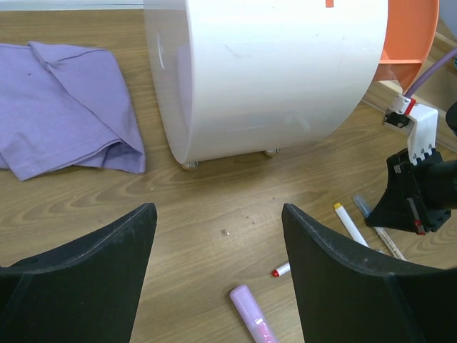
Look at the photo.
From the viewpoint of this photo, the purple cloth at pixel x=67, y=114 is 13in away.
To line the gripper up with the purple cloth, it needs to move 7in to the left.
